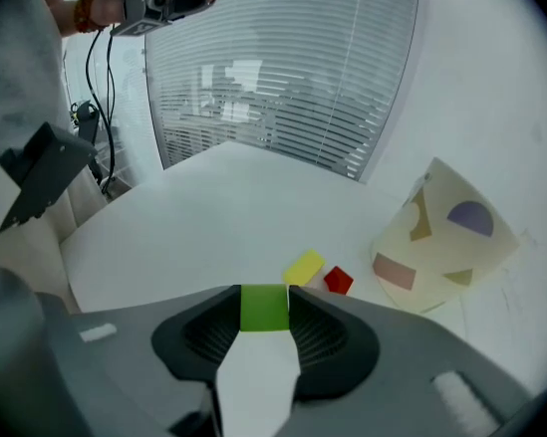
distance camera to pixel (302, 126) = 45 cm.
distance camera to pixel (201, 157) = 41 cm.
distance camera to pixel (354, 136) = 41 cm.
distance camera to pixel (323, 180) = 42 cm.
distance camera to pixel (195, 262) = 19 cm.
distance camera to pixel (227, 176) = 35 cm.
